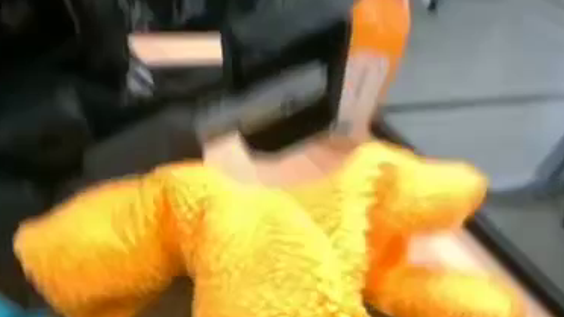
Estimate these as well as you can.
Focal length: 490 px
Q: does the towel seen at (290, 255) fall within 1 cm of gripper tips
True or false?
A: false
